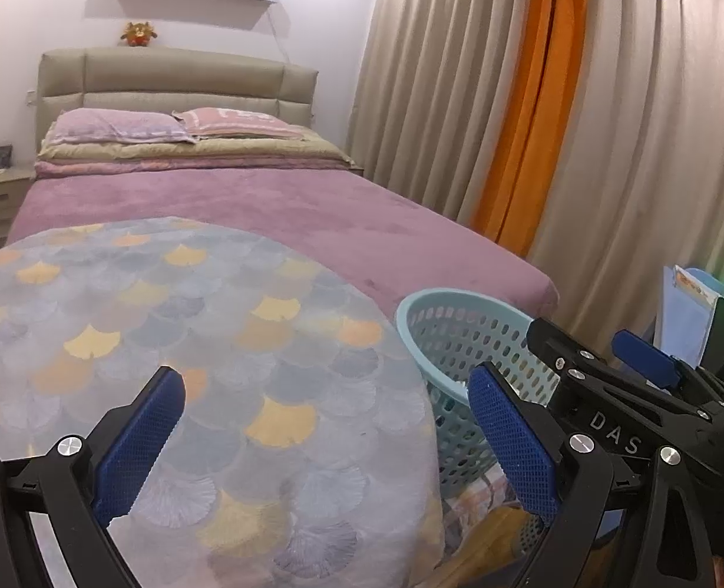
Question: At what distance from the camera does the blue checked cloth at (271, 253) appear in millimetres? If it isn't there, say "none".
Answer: none

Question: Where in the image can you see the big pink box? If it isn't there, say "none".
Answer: none

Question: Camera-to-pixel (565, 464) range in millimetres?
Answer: About 70 mm from the camera.

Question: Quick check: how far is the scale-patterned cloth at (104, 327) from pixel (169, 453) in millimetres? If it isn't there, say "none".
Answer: Close to 156 mm.

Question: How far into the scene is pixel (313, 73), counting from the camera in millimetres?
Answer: Its depth is about 2248 mm.

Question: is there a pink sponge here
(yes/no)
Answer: No.

